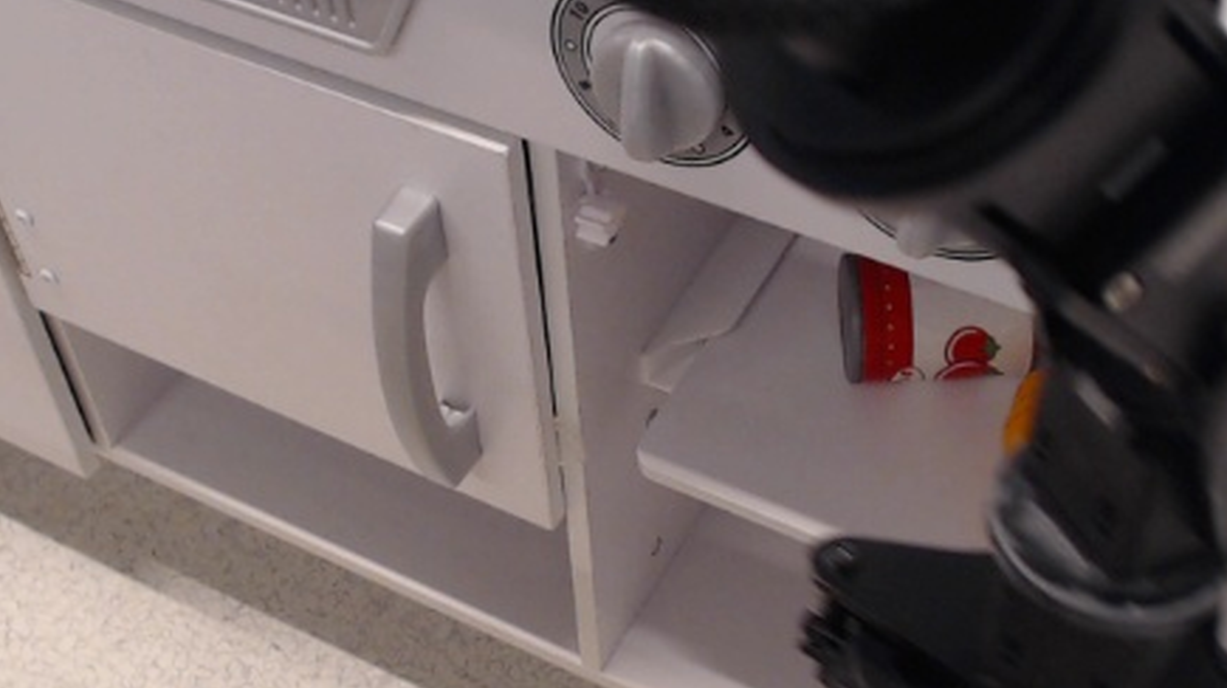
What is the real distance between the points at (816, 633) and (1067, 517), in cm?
8.1
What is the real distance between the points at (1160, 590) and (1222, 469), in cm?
3.7
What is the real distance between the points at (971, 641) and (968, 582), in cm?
1.3
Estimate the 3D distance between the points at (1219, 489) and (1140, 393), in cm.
1.8
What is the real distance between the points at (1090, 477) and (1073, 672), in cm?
4.7
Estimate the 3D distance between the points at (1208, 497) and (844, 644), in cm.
10.5
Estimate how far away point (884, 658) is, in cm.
32.6
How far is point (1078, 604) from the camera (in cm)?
26.4
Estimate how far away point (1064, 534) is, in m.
0.27
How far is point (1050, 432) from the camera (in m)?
0.27
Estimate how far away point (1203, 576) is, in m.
0.27
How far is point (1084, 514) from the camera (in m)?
0.26
